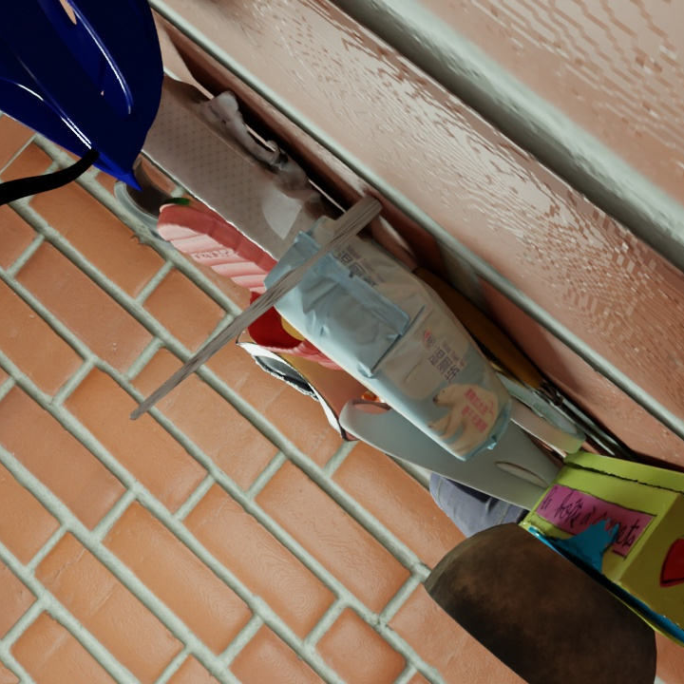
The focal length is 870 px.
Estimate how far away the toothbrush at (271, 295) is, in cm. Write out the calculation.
Edges: (130, 419), (376, 200)
True size across the line of sight ≈ 18.4 cm
Size in pixels = √((376 − 130)² + (419 − 200)²) = 329 px
Depth = focal length × true size ÷ size in pixels = 870 × 18.4 ÷ 329 = 48.7 cm
